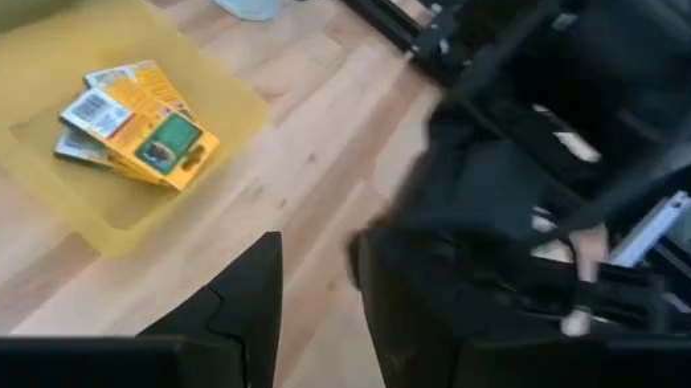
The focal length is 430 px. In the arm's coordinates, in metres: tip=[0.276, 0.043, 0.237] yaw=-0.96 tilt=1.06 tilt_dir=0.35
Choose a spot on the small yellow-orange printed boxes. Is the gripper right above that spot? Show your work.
Small yellow-orange printed boxes: at (130, 123)
Where the gripper would land: below the image
Offset right in the image ≈ -0.064 m
Offset up in the image ≈ 0.210 m
Image right, in the arm's axes = (cos(yaw), sin(yaw)) = (cos(-0.96), sin(-0.96)) = (0.574, -0.819)
Image up, in the arm's axes = (-sin(yaw), cos(yaw)) = (0.819, 0.574)
Move = offset right · image right + offset up · image up = -0.064 · (0.574, -0.819) + 0.210 · (0.819, 0.574) = (0.135, 0.173) m
New position = tip + move = (0.276, 0.043) + (0.135, 0.173) = (0.411, 0.216) m
Distance to move = √(0.135² + 0.173²) = 0.219 m
Lined up (within 0.02 m)? 0.219 ≥ 0.02, so no
